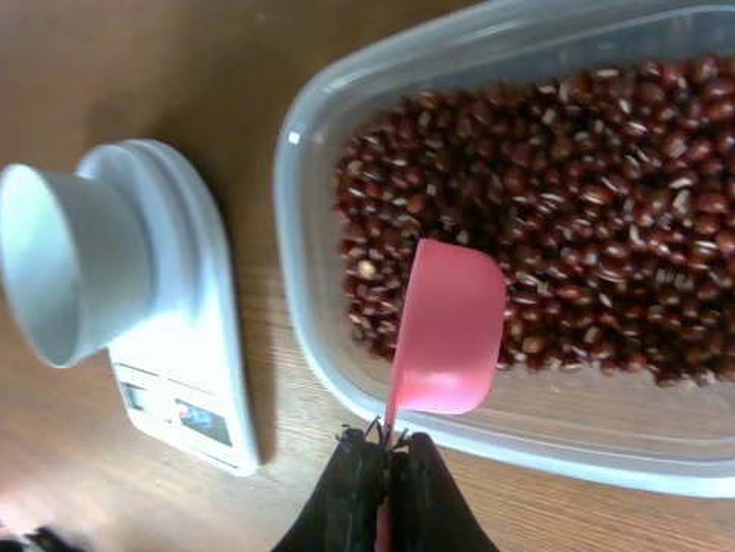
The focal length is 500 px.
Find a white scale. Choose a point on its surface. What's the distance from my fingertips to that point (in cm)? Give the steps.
Where the fingertips would meet: at (395, 458), depth: about 9.5 cm
White scale: at (178, 368), depth: about 33.6 cm
Forward = object depth - fingertip depth = 33.6 - 9.5 = 24.1 cm
Right of the fingertips: about -14.8 cm
Down from the fingertips: about 2.8 cm
Total distance = sqrt(forward^2 + right^2 + down^2) = sqrt(24.1^2 + (-14.8)^2 + 2.8^2) = 28.4 cm
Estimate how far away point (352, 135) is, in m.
0.168
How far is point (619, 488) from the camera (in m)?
0.195
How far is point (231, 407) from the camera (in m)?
0.313
